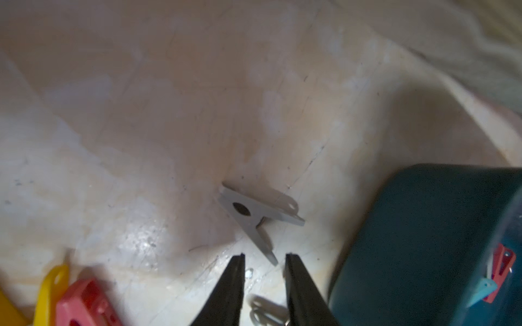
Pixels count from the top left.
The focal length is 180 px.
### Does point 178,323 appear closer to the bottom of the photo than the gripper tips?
Yes.

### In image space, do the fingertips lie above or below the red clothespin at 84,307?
In the image, the fingertips are above the red clothespin at 84,307.

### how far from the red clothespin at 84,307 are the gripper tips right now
0.080 m from the fingertips.

